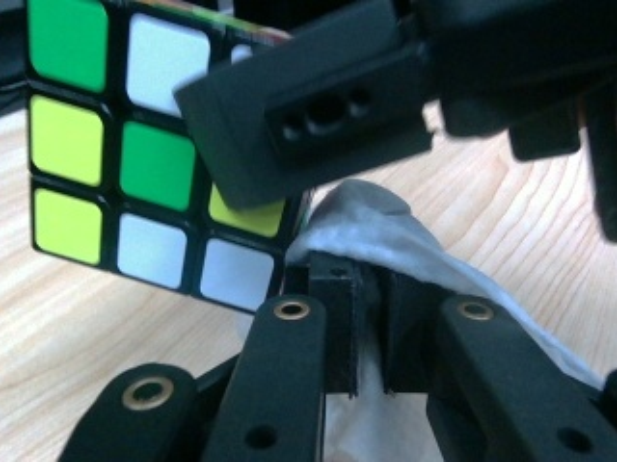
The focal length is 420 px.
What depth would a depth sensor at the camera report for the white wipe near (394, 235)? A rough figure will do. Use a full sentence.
The depth at the white wipe near (394, 235) is 10 cm.

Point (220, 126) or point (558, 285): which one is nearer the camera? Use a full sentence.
Of point (220, 126) and point (558, 285), the camera is closer to point (220, 126).

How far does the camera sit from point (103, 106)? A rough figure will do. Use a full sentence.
The distance from the camera to point (103, 106) is 7 cm.

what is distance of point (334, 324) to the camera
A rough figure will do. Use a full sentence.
The distance from the camera to point (334, 324) is 9 cm.

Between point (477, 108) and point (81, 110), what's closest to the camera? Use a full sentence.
Looking at point (477, 108) and point (81, 110), the camera sits closer to point (477, 108).

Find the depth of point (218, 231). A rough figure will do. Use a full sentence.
Along the camera's viewing axis, point (218, 231) is 7 cm out.

